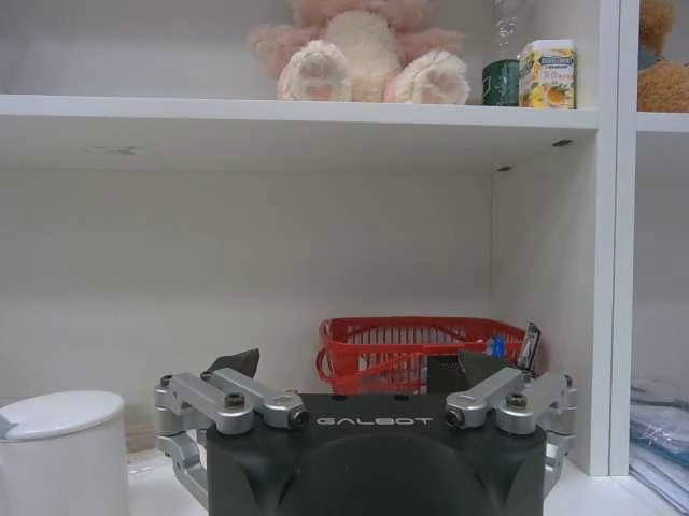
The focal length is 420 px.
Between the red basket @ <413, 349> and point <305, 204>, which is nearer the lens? the red basket @ <413, 349>
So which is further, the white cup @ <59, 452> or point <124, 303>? point <124, 303>
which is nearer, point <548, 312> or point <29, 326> point <548, 312>
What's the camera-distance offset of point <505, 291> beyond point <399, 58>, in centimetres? about 8.5 centimeters
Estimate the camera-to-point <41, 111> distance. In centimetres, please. about 35.8 centimeters
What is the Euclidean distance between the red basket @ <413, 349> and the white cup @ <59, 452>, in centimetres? about 30.4 centimeters
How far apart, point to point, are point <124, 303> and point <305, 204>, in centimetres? about 29.4 centimeters
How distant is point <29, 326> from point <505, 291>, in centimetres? about 66.7 centimeters
